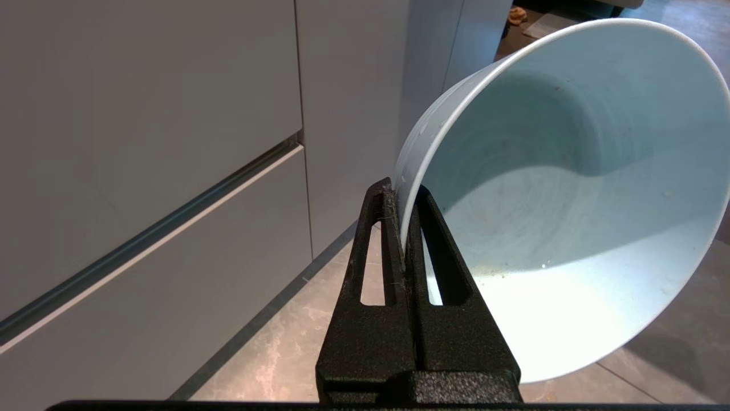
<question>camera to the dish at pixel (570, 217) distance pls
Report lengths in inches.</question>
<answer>8.1 in</answer>
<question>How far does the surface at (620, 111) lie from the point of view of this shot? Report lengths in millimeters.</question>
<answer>168 mm</answer>
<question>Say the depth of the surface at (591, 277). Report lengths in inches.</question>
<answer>7.7 in</answer>
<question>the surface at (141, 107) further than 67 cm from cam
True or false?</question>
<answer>False</answer>
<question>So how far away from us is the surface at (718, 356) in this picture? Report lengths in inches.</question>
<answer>31.6 in</answer>
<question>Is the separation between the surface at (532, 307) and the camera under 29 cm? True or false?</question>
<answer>True</answer>
